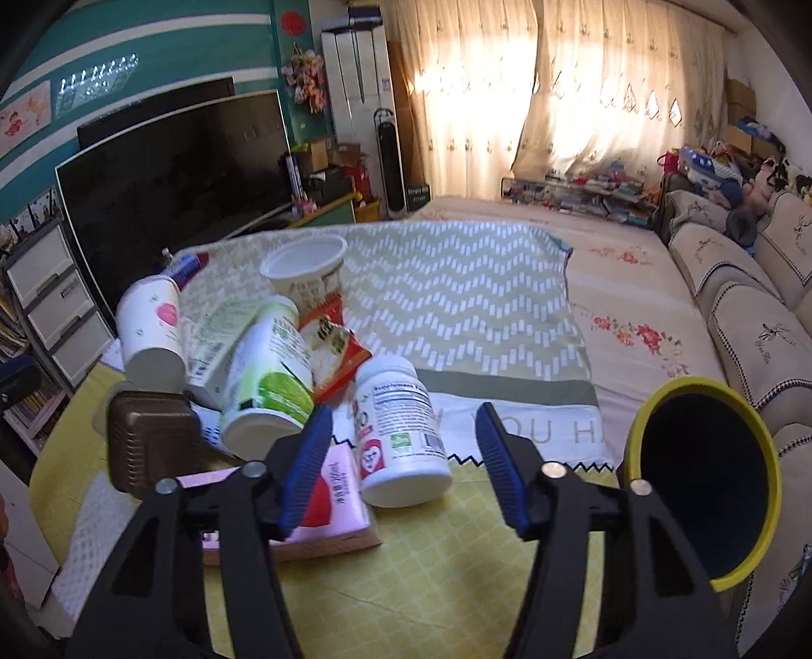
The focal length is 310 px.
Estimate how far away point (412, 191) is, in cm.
248.5
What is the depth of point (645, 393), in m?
0.735
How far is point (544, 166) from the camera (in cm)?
219.1
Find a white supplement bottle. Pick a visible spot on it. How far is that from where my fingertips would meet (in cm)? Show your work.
Where the fingertips would meet: at (406, 418), depth ≈ 12.9 cm
White supplement bottle: at (401, 454), depth ≈ 13.8 cm
Ahead = object depth - fingertip depth = 13.8 - 12.9 = 0.9 cm
Right of the fingertips ≈ -0.2 cm
Down from the fingertips ≈ 2.0 cm
Straight-line distance = √(ahead² + right² + down²) = √(0.9² + (-0.2)² + 2.0²) = 2.2 cm
